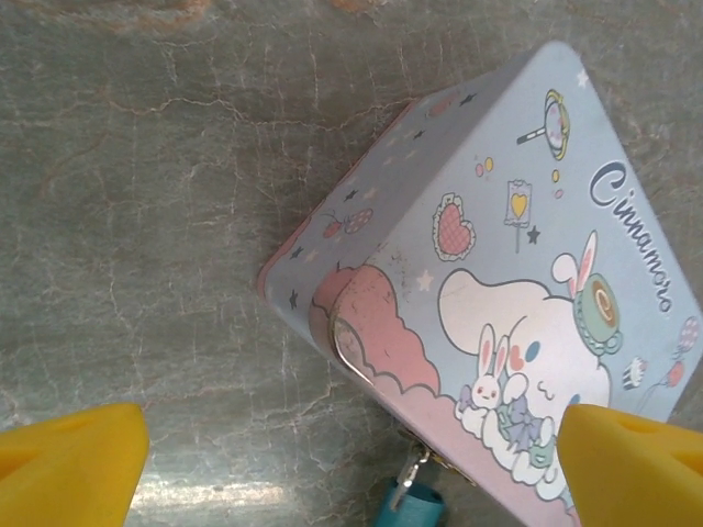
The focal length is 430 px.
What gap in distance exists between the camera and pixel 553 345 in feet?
0.496

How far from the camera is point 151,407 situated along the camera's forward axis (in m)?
0.163

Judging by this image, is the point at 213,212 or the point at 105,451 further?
the point at 213,212

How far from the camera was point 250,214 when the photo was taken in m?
0.174

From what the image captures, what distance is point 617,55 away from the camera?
0.274m

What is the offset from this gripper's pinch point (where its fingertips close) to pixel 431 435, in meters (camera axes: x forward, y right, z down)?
(0.036, 0.024, 0.017)

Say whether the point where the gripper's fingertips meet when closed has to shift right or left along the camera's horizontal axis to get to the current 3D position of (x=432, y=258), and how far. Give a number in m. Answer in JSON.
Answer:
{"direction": "right", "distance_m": 0.023}

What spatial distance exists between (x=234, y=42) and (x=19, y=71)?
2.80 inches

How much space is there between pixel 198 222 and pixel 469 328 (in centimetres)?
10.6

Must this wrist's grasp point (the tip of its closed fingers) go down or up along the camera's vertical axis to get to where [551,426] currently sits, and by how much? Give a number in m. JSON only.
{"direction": "down", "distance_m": 0.025}

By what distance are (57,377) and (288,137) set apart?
0.122 m

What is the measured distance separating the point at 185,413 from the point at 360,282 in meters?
0.106

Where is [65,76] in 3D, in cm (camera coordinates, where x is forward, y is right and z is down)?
(14.0, -9.2, -6.2)

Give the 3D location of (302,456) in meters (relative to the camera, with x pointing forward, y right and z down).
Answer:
(0.196, -0.020, 0.087)

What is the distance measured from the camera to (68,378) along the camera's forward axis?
0.149 meters

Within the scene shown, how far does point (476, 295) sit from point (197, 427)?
121 mm

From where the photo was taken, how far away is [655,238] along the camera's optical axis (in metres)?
0.175

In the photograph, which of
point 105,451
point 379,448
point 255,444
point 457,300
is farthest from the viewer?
point 379,448

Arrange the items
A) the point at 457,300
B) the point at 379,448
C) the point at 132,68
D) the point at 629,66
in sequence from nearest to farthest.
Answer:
the point at 457,300
the point at 132,68
the point at 379,448
the point at 629,66

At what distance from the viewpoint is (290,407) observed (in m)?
0.190

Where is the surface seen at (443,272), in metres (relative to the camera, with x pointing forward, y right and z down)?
(0.122, 0.027, 0.002)

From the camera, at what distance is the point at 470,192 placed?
0.124 meters

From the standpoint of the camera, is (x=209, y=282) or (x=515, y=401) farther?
(x=209, y=282)

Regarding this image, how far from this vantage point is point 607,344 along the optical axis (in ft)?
0.551

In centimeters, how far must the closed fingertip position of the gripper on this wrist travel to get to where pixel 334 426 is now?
11.6

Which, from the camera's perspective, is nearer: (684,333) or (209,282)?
(209,282)

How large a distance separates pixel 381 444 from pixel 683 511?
16.7 cm
